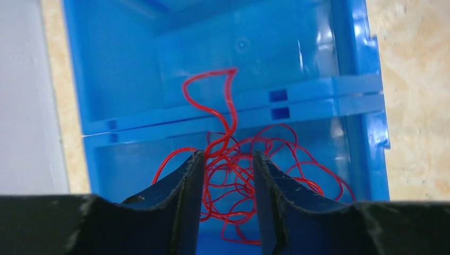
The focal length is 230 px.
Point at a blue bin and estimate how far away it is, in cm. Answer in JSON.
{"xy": [300, 48], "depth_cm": 23.2}
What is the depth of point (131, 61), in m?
0.25
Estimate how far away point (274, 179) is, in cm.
9.5
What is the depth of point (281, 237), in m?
0.07
